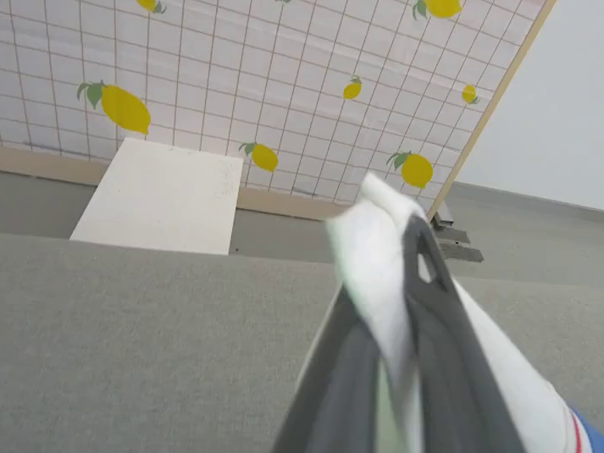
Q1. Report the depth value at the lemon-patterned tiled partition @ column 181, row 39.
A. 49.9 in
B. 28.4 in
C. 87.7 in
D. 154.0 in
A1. B

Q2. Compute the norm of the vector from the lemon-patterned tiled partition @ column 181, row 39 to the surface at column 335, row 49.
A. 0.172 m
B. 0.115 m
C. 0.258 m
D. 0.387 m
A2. C

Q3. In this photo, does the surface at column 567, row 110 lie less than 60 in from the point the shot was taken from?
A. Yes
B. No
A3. A

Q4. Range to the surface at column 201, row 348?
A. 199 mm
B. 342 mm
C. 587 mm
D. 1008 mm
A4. B

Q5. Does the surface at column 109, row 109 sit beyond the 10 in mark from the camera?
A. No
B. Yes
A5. B

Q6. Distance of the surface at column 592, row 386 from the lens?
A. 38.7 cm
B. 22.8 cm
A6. A

